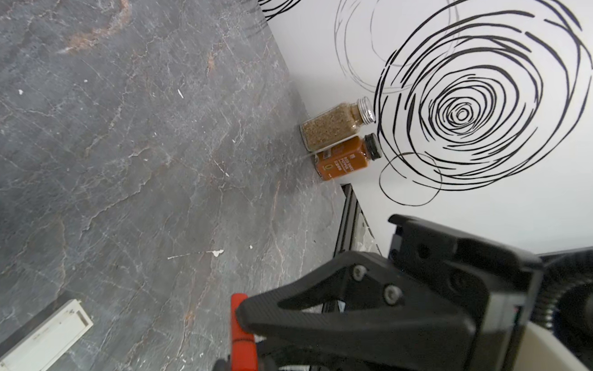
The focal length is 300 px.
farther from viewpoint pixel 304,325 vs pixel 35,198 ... Pixel 35,198.
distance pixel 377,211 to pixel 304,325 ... 0.676 m.
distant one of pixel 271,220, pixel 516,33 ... Pixel 516,33.
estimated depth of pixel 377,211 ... 0.758 m.
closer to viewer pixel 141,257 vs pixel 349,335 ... Pixel 349,335.
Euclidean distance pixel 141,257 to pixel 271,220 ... 0.193 m.
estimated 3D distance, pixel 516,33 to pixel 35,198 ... 0.674 m.
